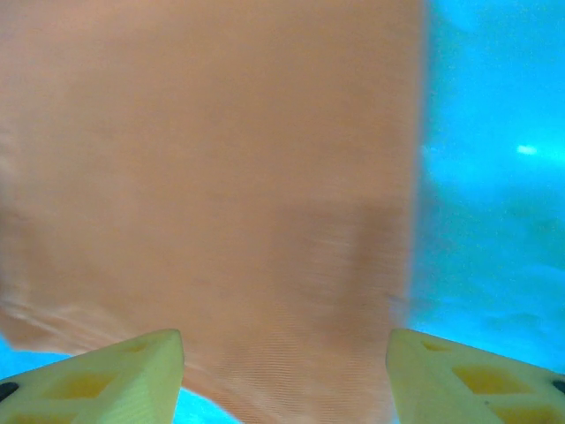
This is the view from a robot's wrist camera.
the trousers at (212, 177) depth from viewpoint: 0.184 metres.
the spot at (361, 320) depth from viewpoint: 0.164 metres.
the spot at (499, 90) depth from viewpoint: 0.124 metres.
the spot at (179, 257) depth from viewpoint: 0.200 metres.
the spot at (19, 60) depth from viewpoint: 0.224 metres.
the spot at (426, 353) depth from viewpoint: 0.076 metres.
